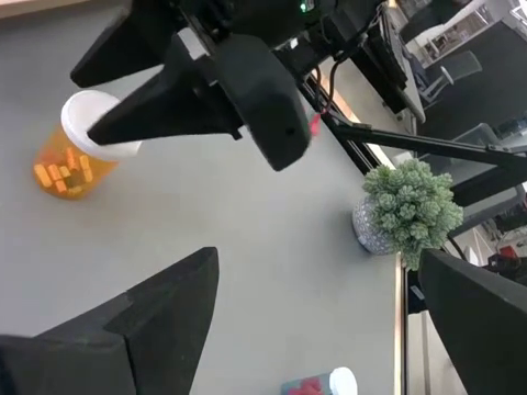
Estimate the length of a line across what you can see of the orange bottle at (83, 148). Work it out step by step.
True size ≈ 4.0 cm
Endpoints: (60, 119), (105, 176)
Apparent size = √((105 - 60)² + (176 - 119)²) = 73 px
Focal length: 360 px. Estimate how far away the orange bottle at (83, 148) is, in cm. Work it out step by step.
Distance from the camera = focal length · true size / apparent size = 360 · 4.0 / 73 = 19.7 cm
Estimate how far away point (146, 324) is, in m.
0.06
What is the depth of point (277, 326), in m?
0.33
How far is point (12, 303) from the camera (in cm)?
19.0
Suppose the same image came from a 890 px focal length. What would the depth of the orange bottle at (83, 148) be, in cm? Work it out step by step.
Distance from the camera = focal length · true size / apparent size = 890 · 4.0 / 73 = 48.8 cm
